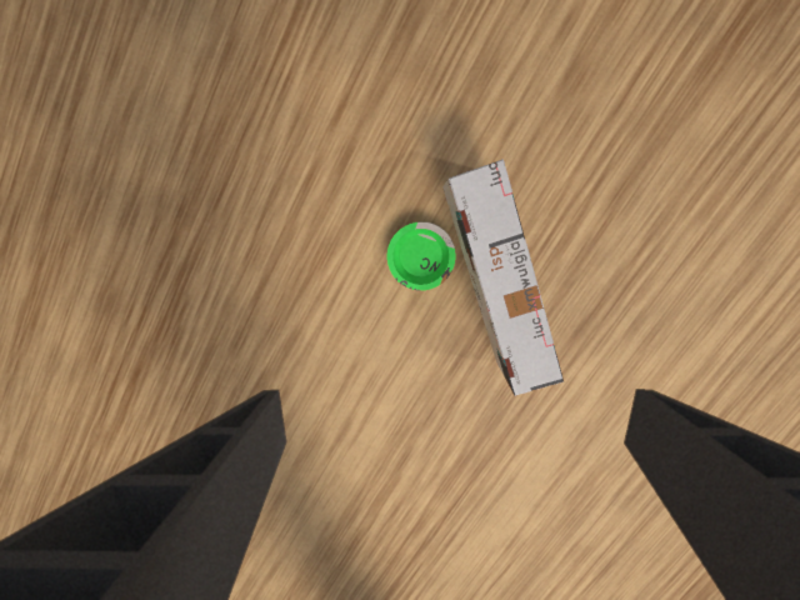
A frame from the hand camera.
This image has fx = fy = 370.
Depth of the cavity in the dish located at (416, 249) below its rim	0.011 meters
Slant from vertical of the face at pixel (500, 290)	90 degrees
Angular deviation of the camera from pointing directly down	13 degrees
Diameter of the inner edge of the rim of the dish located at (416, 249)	0.043 meters
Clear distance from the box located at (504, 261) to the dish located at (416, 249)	0.006 meters
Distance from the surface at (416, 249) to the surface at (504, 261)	0.083 meters
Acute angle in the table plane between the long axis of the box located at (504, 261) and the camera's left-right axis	71 degrees
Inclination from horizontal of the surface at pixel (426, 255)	0 degrees
